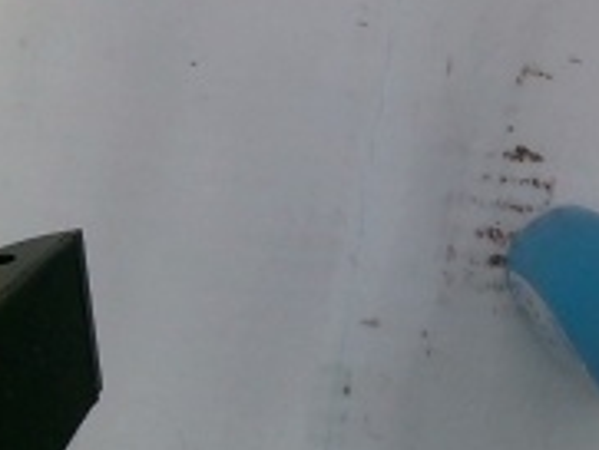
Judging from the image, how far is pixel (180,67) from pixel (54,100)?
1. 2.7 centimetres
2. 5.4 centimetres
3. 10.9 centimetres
2
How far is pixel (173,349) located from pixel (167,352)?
0.3 centimetres.
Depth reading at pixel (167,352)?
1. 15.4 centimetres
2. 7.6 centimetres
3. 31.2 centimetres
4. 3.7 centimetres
3
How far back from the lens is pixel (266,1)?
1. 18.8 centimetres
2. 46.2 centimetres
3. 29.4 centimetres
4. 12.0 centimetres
3
